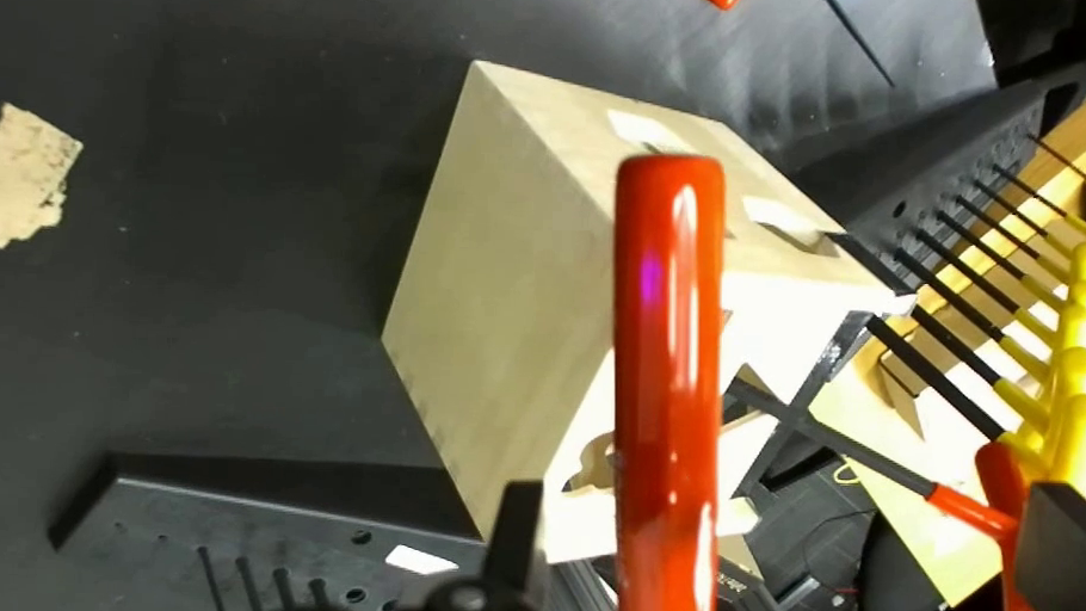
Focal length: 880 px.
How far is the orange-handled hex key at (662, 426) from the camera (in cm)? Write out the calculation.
True size: about 1.9 cm
Opposite edges: (615, 426), (718, 427)
Apparent size = sqrt((718 - 615)^2 + (427 - 426)^2) = 103 px
Depth = focal length * true size / apparent size = 880 * 1.9 / 103 = 16.2 cm
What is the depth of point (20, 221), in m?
0.303
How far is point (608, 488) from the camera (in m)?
0.365
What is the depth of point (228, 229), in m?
0.342
